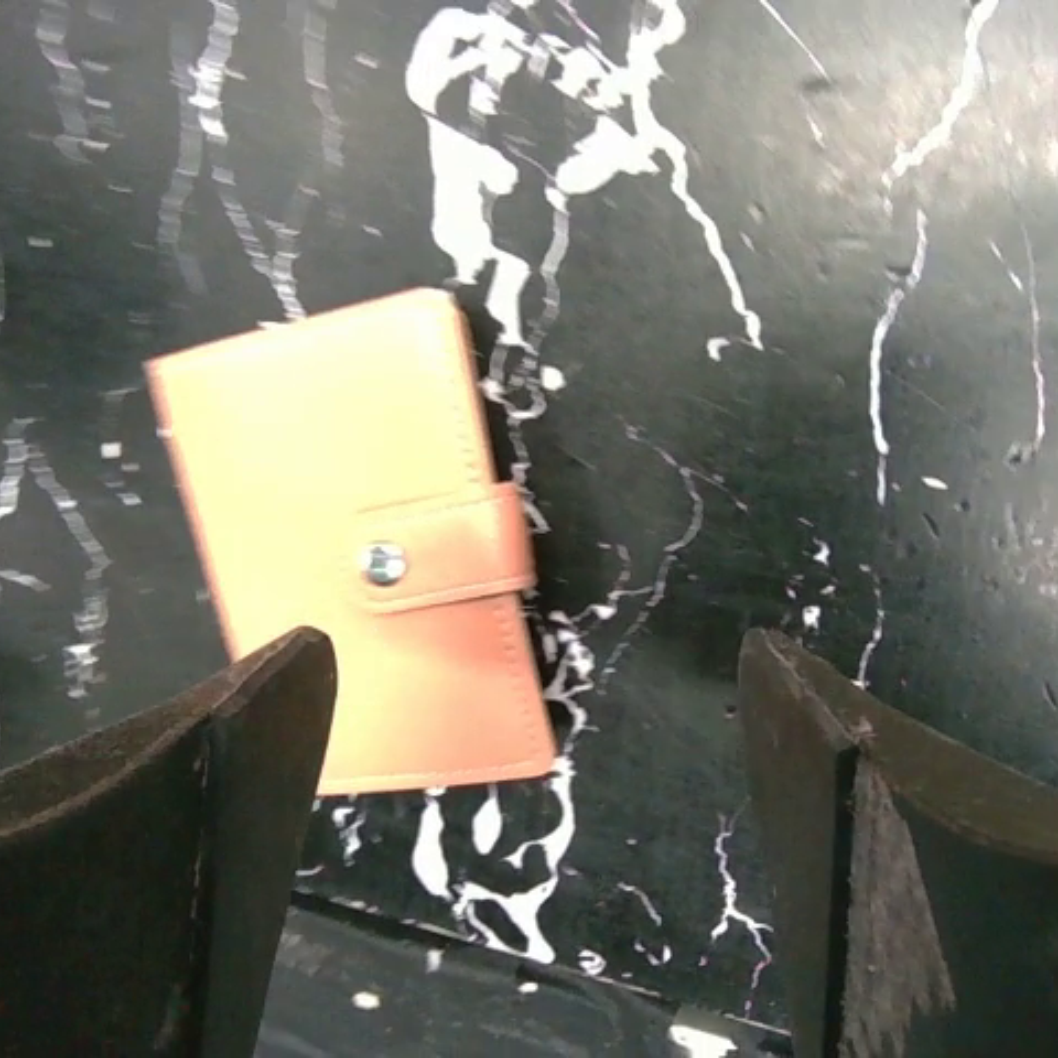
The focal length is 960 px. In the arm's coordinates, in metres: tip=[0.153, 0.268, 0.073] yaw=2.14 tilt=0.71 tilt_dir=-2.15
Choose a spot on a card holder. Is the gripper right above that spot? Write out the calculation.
Card holder: pixel (353, 516)
Going straight down, the gripper lands at: (635, 558)
Gap right in the picture ≈ -0.056 m
Gap up in the picture ≈ 0.009 m
Picture right, in the arm's axes = (cos(yaw), sin(yaw)) = (cos(2.14), sin(2.14)) = (-0.539, 0.842)
Picture up, in the arm's axes = (-sin(yaw), cos(yaw)) = (-0.842, -0.539)
Move = gap right × picture right + gap up × picture up = -0.056 × (-0.539, 0.842) + 0.009 × (-0.842, -0.539) = (0.023, -0.052) m
Goal = tip + move = (0.153, 0.268) + (0.023, -0.052) = (0.176, 0.216) m
Distance to move = √(0.023² + (-0.052)²) = 0.057 m
Lined up (within 0.02 m)? 0.057 ≥ 0.02, so no
